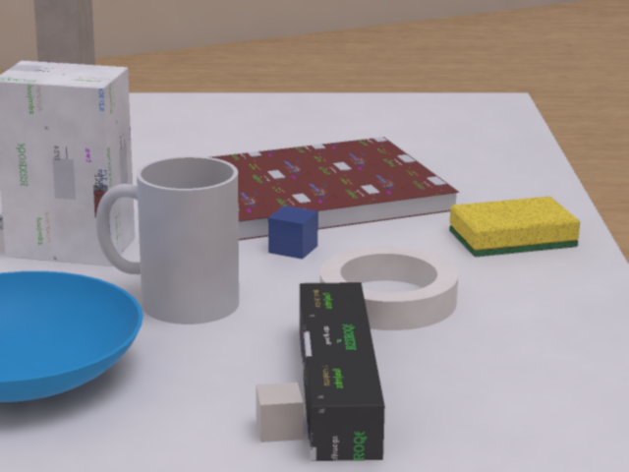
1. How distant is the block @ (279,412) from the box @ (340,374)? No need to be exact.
Measured point to point, the box @ (340,374) and the block @ (279,412) are 5 cm apart.
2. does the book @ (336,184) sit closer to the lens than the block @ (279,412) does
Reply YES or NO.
NO
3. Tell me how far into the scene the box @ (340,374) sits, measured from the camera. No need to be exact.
The estimated depth of the box @ (340,374) from the camera is 92 cm.
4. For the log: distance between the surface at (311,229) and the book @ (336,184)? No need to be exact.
Going straight from the surface at (311,229) to the book @ (336,184) covers 12 cm.
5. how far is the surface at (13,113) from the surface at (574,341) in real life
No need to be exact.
As the crow flies, the surface at (574,341) to the surface at (13,113) is 48 cm.
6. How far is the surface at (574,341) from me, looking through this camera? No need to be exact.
From the viewpoint of this photo, the surface at (574,341) is 105 cm away.
